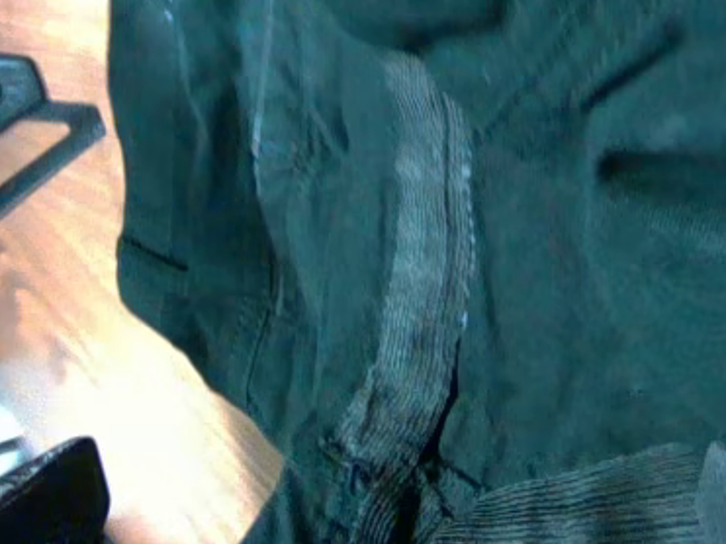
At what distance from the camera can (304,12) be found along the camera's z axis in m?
0.18

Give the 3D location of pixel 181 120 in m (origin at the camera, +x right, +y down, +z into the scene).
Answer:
(-0.066, -0.056, 0.237)

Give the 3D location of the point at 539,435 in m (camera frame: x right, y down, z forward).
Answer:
(0.039, 0.036, 0.140)

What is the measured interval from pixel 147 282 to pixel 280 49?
0.12m

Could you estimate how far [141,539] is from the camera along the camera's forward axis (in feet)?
1.50

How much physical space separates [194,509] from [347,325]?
249mm

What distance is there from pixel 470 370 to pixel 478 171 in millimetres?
48

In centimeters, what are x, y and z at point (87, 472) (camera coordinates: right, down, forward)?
(-3.8, 2.8, 9.4)

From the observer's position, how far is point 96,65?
0.37 m

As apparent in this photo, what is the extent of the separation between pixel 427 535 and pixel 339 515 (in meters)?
0.02

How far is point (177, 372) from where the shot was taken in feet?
1.18

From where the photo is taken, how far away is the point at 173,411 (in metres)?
0.37

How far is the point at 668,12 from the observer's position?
9.0 centimetres

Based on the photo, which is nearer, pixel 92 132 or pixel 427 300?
pixel 427 300

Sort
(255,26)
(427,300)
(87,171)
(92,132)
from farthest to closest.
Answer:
(87,171) > (92,132) > (255,26) > (427,300)

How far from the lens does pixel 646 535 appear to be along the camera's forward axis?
4.49 inches

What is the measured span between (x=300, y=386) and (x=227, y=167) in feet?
0.27

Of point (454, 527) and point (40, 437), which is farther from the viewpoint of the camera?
point (40, 437)

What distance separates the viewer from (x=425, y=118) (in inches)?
5.86

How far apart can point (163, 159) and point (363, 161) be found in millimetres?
111

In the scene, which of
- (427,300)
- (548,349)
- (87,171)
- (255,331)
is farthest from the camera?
(87,171)

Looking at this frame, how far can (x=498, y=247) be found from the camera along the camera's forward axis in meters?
0.14

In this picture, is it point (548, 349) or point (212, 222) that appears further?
point (212, 222)
